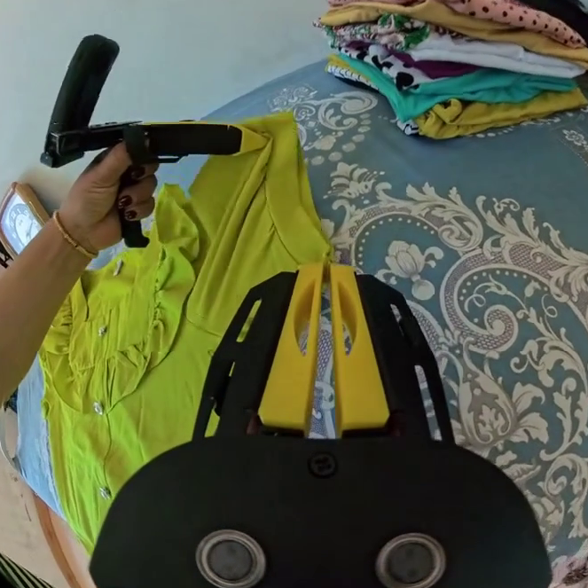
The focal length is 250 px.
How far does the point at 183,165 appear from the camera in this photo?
0.441 m

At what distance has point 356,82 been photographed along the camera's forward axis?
1.092 feet

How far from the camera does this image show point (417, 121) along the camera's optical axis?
203mm

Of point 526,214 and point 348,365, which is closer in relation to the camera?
point 348,365

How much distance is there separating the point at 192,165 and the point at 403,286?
44.6cm

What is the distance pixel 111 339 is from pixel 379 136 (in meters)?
0.466

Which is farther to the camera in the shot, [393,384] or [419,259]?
[419,259]

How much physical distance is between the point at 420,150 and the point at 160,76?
63.4cm

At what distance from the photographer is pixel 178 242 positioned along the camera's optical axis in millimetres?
290

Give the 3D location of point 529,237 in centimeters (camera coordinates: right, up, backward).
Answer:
(19.3, 4.3, -14.3)

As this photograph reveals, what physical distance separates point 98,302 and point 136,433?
10.33 inches

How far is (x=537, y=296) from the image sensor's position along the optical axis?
0.422ft

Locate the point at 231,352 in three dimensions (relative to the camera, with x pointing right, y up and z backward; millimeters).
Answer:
(-21, -19, -80)

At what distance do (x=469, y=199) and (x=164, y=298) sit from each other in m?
0.336

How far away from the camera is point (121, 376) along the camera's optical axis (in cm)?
27.2

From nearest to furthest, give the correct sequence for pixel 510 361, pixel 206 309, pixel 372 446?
pixel 372 446 → pixel 510 361 → pixel 206 309

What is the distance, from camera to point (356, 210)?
224 millimetres

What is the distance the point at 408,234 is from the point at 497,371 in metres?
0.130

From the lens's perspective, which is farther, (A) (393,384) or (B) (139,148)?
(B) (139,148)

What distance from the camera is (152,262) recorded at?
0.324 meters

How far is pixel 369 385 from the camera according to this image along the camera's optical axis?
6.8 centimetres

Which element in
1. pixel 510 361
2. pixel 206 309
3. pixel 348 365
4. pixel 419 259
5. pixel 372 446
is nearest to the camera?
pixel 372 446

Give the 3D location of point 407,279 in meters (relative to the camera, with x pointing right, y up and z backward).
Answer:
(0.089, 0.010, -0.181)
